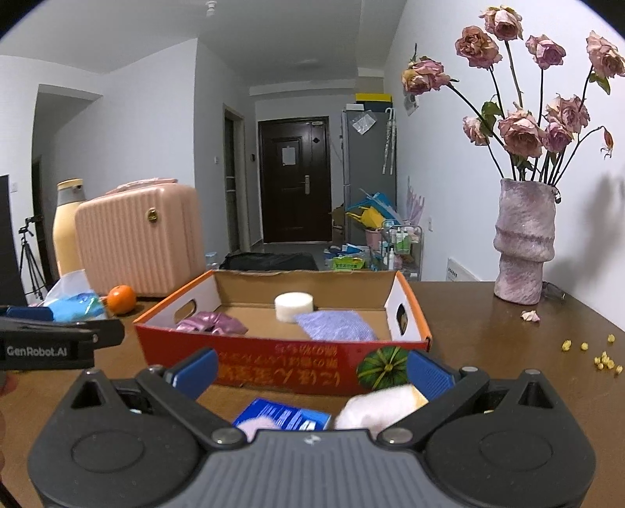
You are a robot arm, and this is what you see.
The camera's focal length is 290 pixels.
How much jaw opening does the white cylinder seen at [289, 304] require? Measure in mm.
Roughly 60 millimeters.
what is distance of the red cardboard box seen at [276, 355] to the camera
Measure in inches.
The red cardboard box seen at [276, 355] sits about 10.8 inches away.
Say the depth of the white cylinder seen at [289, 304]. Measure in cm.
Its depth is about 44.8 centimeters.
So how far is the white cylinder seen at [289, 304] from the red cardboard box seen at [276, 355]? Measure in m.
It's about 0.177 meters.
